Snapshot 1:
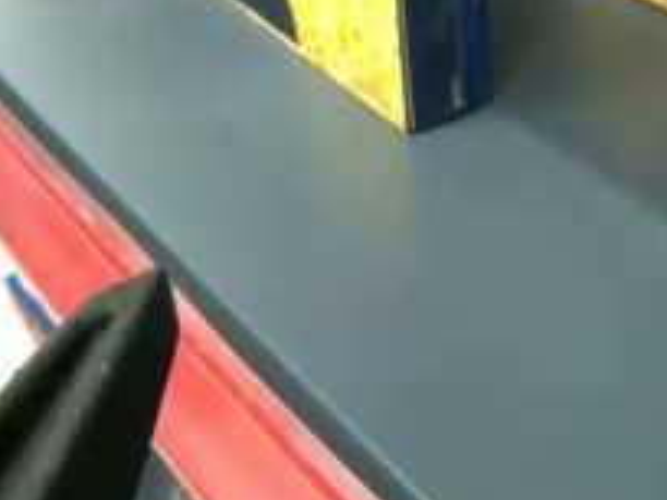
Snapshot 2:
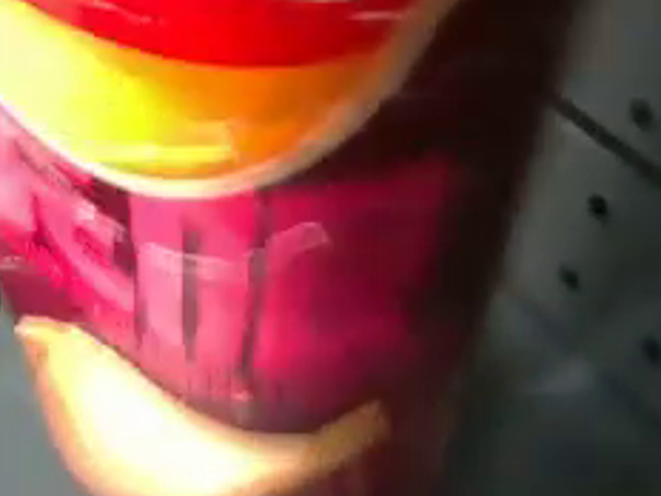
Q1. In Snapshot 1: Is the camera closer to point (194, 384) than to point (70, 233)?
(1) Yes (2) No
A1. (1) Yes

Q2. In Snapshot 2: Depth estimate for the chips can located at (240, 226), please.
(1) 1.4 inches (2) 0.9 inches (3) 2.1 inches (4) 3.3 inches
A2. (4) 3.3 inches

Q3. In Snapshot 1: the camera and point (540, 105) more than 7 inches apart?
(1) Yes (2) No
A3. (1) Yes

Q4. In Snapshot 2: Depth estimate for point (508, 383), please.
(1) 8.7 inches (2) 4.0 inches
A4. (1) 8.7 inches

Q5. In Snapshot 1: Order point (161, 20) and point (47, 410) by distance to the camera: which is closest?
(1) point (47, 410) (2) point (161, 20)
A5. (1) point (47, 410)

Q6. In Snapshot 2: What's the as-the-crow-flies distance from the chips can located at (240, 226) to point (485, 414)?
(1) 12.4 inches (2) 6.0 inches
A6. (2) 6.0 inches

